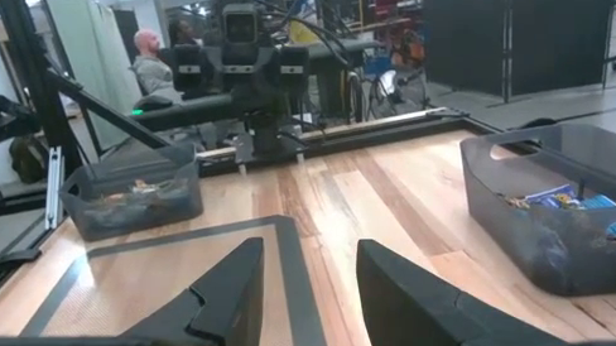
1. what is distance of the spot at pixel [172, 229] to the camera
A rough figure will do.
Around 57 cm.
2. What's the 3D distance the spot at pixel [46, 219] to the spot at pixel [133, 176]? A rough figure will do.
Around 18 cm.
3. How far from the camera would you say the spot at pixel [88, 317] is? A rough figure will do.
Around 40 cm.
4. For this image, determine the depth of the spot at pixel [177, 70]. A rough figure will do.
Around 56 cm.
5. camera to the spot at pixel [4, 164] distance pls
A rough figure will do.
Around 356 cm.
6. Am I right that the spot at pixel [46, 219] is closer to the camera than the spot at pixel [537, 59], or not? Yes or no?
Yes.
